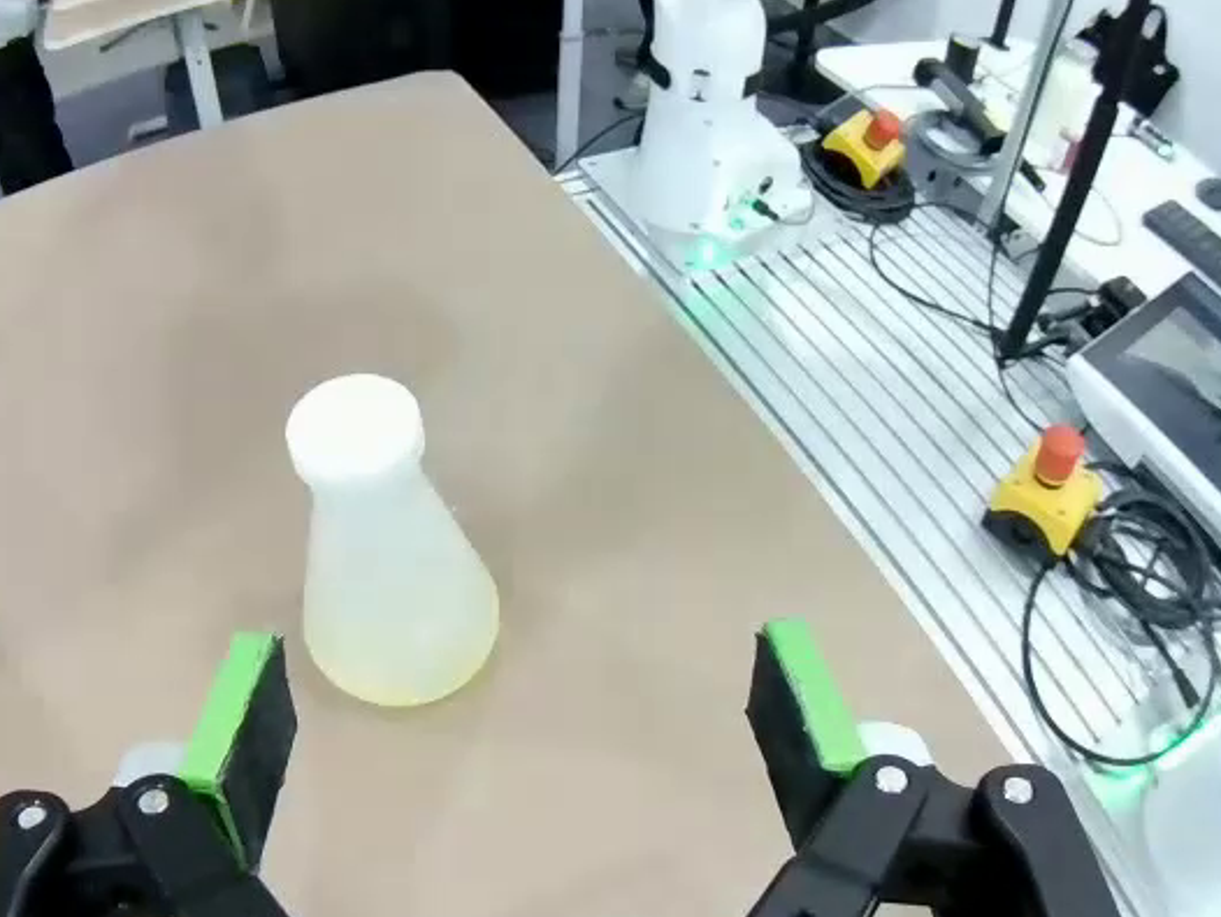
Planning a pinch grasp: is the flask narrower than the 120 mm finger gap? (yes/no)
yes

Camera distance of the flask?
around 344 mm

